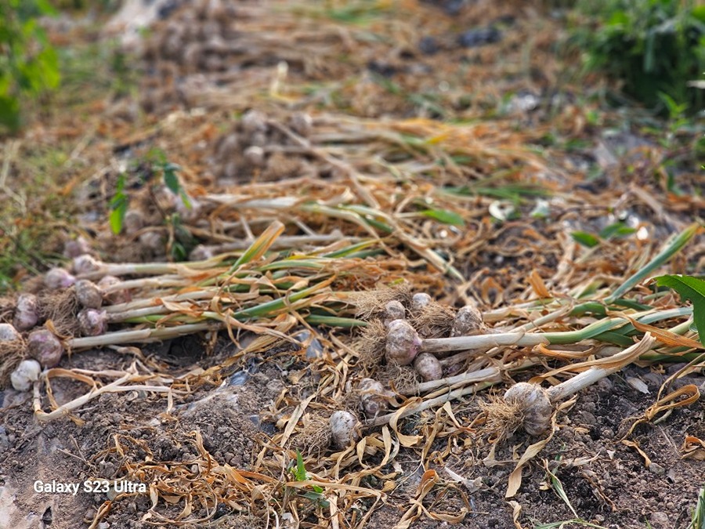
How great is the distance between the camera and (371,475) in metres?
2.13

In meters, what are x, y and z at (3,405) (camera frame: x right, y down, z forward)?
(-1.16, 0.47, 2.46)

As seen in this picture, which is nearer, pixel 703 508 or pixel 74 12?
pixel 703 508

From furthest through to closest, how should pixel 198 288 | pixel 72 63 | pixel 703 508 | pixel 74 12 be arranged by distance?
pixel 74 12, pixel 72 63, pixel 198 288, pixel 703 508

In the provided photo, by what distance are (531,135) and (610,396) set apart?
198cm

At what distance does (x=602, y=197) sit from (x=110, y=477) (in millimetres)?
2448

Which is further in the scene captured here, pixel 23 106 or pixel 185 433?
pixel 23 106

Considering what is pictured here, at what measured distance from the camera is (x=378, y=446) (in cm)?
219

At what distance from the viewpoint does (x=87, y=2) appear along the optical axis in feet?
21.3

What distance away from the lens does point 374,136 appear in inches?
146

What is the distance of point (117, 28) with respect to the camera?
18.5 feet

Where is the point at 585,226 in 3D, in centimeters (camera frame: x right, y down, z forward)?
(102, -16, 325)

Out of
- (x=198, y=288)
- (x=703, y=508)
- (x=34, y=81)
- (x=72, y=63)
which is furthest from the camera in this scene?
(x=72, y=63)

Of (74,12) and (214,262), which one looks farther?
(74,12)

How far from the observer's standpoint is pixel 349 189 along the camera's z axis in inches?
126

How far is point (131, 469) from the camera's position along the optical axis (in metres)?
2.13

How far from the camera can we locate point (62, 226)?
10.8 ft

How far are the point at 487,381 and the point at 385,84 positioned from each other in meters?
2.62

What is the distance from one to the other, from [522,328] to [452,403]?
12.5 inches

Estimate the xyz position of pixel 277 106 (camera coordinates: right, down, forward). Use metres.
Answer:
(-0.42, -0.88, 4.14)

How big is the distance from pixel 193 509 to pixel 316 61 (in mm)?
3461

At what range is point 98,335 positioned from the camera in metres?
2.62

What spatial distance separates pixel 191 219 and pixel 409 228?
2.94ft
